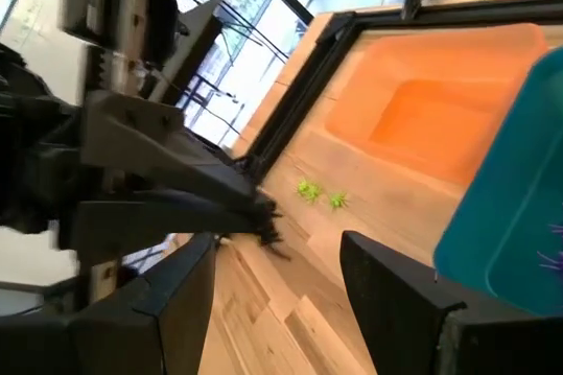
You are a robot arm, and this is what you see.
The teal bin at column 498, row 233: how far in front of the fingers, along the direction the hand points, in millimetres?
139 millimetres.
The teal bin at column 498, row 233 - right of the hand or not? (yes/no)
Yes.
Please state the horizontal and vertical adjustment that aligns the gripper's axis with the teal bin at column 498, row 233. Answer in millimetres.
184 millimetres right and 71 millimetres down.
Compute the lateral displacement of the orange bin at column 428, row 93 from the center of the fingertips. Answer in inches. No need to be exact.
8 inches right.
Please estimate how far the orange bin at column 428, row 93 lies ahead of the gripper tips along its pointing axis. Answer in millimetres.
307 millimetres.
